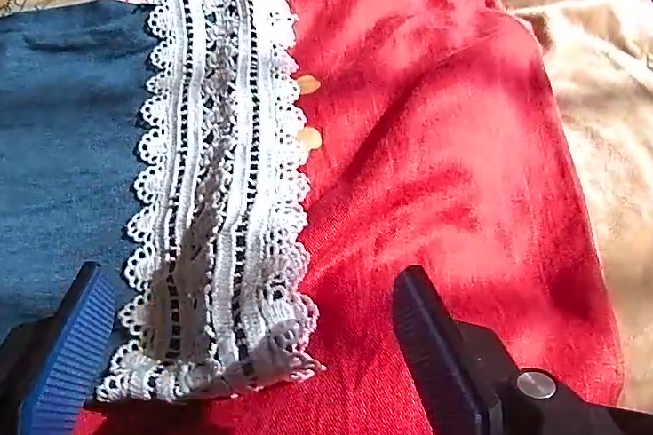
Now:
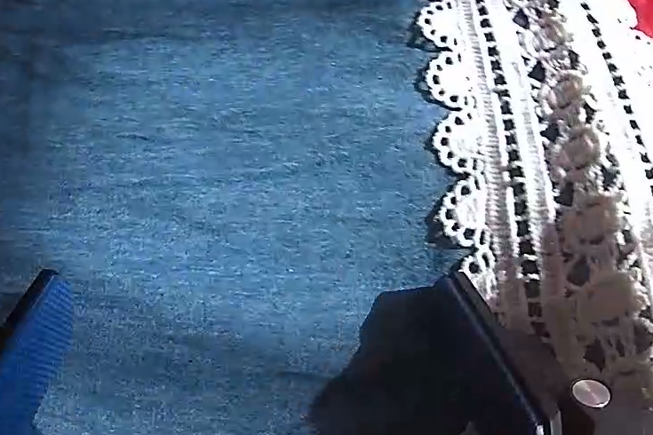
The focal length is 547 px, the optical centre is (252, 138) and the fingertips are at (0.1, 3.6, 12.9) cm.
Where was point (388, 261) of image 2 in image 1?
[95, 253]
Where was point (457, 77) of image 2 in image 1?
[158, 144]
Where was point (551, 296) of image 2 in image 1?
[179, 268]
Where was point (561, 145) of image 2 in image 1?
[204, 181]
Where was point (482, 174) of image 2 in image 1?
[158, 202]
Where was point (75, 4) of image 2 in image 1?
out of view
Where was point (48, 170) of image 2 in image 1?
out of view
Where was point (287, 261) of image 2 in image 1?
[39, 257]
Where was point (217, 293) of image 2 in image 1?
out of view
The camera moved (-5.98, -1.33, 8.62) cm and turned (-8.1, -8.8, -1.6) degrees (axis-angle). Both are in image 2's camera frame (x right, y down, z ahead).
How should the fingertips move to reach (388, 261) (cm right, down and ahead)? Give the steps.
Match in image 1: (95, 253)
Lens distortion: too large to triangulate
Depth ≈ 12.2 cm
Right of the camera ≈ 3.2 cm
Down from the camera ≈ 2.9 cm
From the fingertips = (right, down, depth) − fingertips = (3.2, 2.9, 12.2) − (0.1, 3.6, 12.9) = (3.1, -0.7, -0.7) cm
Is that point where the fingertips would close? maybe
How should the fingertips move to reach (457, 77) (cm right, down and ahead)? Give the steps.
Match in image 1: (158, 144)
Lens distortion: small
With the camera's turn undone = (158, 144) rotated by (8.1, 8.8, 1.6) degrees = (244, 65)
Shift in x = 244 − 457 = -213 px
Pixels from centre = 244 − 252 = -8 px
Depth = (focal length × move right − pixels from centre × move ahead) ÷ shift = (547 × (-5.98) − (-8) × 8.62) ÷ (-213) = (-3271.06 − (-68.96)) ÷ (-213) = -3202.1 ÷ (-213) = 15.0 cm
Right of the camera ≈ 5.9 cm
Down from the camera ≈ -1.8 cm
From the fingertips = (right, down, depth) − fingertips = (5.9, -1.8, 15.0) − (0.1, 3.6, 12.9) = (5.8, -5.4, 2.1) cm
Is that point where the fingertips would close? no
